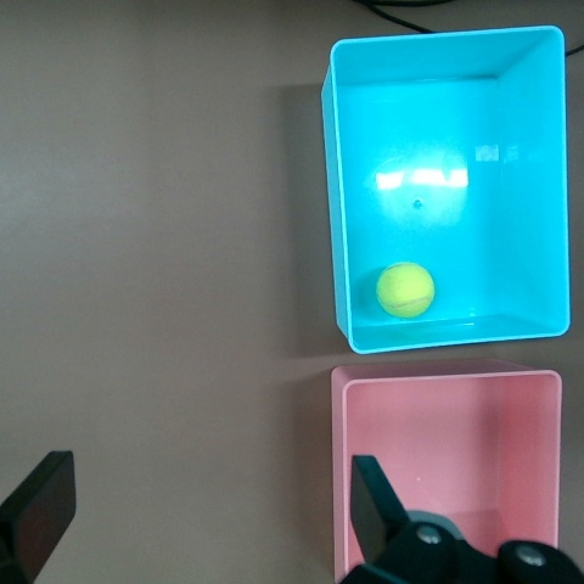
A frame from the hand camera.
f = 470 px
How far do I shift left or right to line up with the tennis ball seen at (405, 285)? right: 19.5 cm
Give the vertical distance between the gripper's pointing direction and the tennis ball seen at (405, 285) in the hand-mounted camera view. up: 2.6 cm
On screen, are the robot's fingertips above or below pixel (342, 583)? above
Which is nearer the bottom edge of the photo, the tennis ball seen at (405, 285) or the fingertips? the fingertips
